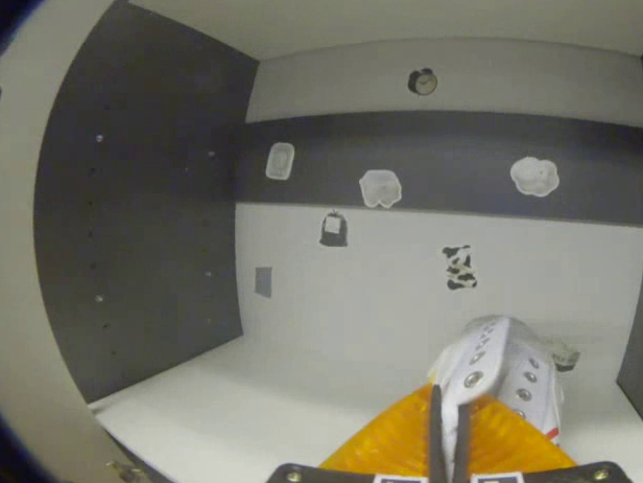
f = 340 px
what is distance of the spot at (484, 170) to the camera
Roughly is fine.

30 cm

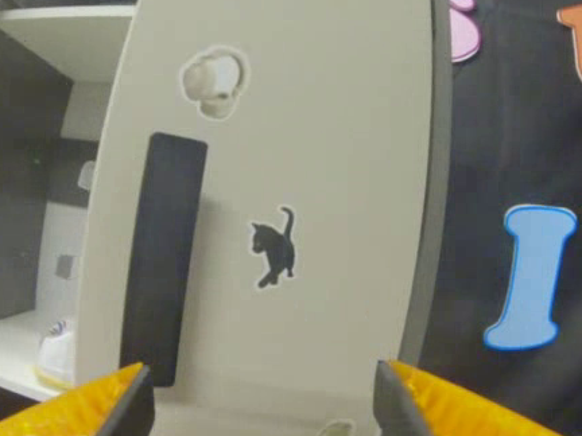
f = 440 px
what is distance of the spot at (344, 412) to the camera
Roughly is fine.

32 cm

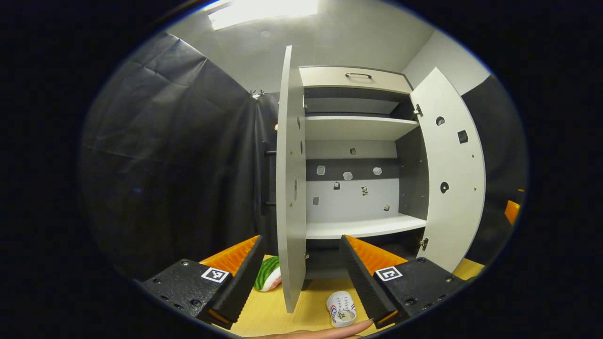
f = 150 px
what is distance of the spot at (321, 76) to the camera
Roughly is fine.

51 cm

